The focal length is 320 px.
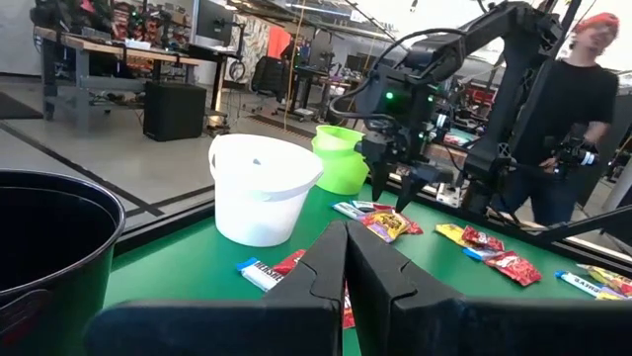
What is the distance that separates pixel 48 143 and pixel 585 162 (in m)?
3.72

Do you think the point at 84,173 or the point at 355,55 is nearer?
the point at 84,173

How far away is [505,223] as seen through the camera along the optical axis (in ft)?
2.27

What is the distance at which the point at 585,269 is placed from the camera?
0.59m

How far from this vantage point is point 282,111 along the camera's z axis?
16.555 ft

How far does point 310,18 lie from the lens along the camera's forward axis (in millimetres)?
4803

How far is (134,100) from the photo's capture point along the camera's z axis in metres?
3.82

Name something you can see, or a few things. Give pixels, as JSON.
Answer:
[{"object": "person", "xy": [583, 88]}]

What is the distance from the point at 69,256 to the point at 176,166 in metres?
2.85

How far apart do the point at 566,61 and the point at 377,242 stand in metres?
2.04

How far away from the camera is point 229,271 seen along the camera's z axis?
0.36 metres

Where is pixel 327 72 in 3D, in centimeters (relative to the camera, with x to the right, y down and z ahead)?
(14.0, -165.4, 489.4)

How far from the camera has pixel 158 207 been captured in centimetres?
216.5

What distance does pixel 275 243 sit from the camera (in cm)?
43.4

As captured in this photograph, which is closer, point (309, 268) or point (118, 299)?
point (309, 268)

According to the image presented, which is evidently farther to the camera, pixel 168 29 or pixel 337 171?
pixel 168 29

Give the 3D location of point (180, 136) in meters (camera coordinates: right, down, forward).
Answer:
(-1.548, -0.492, 3.578)

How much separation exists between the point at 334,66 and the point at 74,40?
322.9 centimetres
